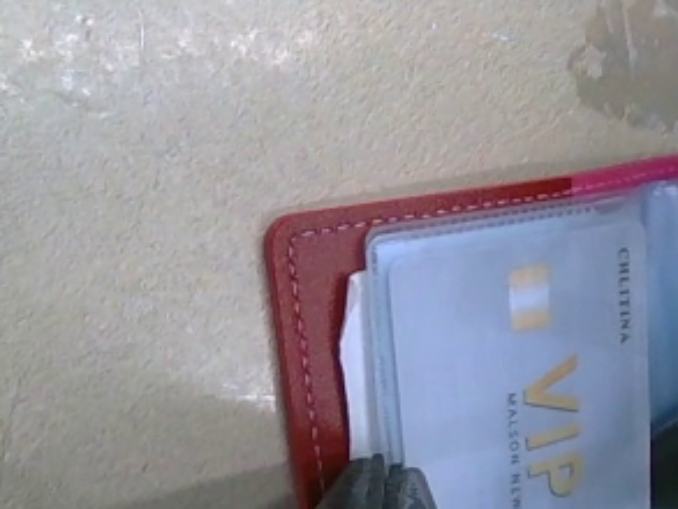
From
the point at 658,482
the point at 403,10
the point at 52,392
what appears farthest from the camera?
the point at 658,482

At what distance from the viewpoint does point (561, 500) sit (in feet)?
0.53

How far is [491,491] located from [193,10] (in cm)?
9.1

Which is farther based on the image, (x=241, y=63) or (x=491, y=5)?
(x=491, y=5)

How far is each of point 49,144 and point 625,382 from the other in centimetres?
10.9

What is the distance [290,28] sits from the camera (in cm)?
14.0

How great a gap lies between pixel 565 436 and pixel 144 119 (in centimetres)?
9.1

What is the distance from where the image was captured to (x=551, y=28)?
0.539 feet

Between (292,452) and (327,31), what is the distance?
0.216 feet

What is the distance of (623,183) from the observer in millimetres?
169

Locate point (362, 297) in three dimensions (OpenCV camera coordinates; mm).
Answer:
(4, 7, 143)

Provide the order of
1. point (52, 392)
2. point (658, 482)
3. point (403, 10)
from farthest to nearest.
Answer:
point (658, 482) > point (403, 10) > point (52, 392)

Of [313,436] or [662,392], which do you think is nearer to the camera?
[313,436]

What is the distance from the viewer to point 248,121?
0.14 m

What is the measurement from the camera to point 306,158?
0.14 metres

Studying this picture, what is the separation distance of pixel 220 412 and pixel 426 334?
0.04 metres

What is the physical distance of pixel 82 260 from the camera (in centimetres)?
12.7

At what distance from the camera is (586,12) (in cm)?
16.8

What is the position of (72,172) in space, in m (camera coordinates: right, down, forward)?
(-0.035, -0.011, 0.126)

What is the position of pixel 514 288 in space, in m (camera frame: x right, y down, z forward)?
(0.030, 0.006, 0.153)

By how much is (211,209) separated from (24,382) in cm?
3.5

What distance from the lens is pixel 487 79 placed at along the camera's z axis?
0.16 meters

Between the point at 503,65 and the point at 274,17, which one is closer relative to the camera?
the point at 274,17
